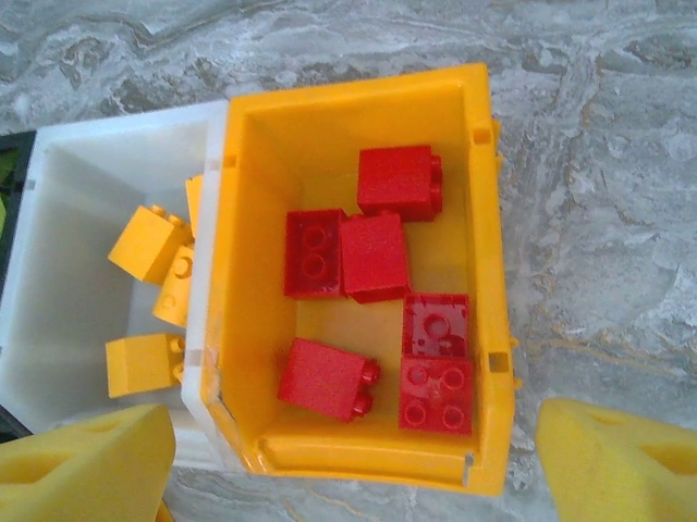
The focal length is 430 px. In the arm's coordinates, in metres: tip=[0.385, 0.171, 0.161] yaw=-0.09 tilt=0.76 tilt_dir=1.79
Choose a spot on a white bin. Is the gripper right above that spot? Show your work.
White bin: pixel (65, 219)
Where the gripper would land: (417, 402)
Offset right in the image ≈ -0.189 m
Offset up in the image ≈ 0.099 m
Image right, in the arm's axes = (cos(yaw), sin(yaw)) = (cos(-0.09), sin(-0.09)) = (0.996, -0.090)
Image up, in the arm's axes = (-sin(yaw), cos(yaw)) = (0.090, 0.996)
Move = offset right × image right + offset up × image up = -0.189 × (0.996, -0.090) + 0.099 × (0.090, 0.996) = (-0.179, 0.116) m
Target = tip + move = (0.385, 0.171) + (-0.179, 0.116) = (0.206, 0.287) m
Distance to move = √((-0.179)² + 0.116²) = 0.213 m
Lined up (within 0.02 m)? 0.213 ≥ 0.02, so no
